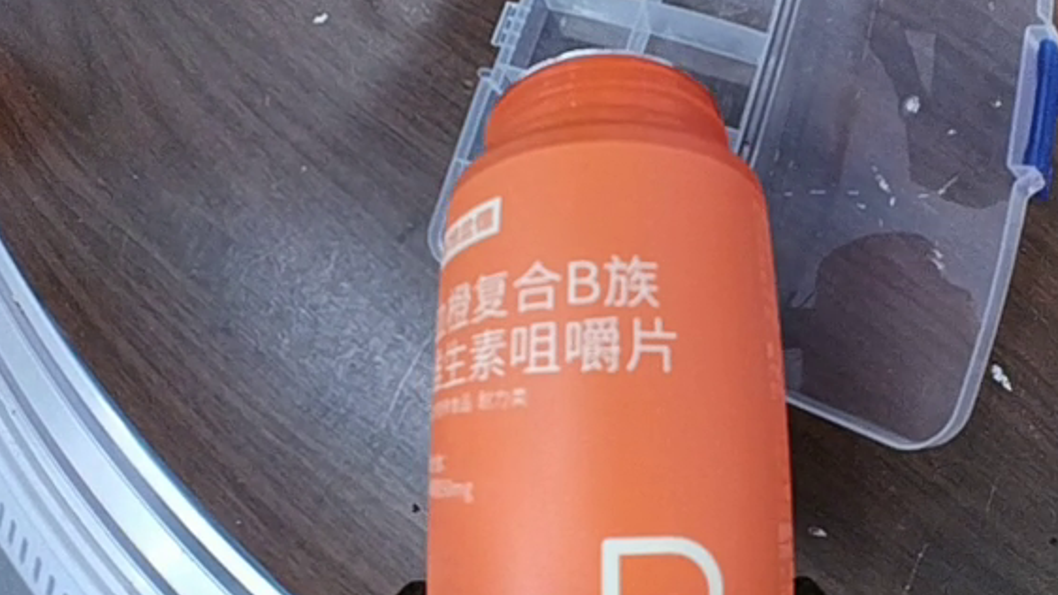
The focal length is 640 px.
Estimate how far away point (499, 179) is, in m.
0.08
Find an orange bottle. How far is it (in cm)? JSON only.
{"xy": [612, 567], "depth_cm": 6.4}
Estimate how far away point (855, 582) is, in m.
0.15
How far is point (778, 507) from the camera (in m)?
0.07
